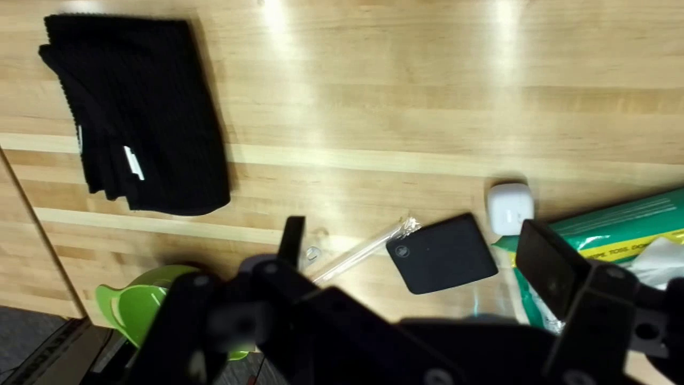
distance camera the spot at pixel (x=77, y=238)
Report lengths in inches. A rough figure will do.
26 inches.
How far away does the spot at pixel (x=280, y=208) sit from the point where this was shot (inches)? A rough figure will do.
21 inches.
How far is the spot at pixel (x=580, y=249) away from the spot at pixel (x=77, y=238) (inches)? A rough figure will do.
29 inches.
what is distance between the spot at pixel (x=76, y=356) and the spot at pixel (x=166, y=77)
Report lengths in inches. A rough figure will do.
77 inches.
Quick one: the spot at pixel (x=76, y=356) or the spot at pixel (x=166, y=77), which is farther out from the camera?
The spot at pixel (x=76, y=356).
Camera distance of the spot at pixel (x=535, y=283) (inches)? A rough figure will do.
6 inches.
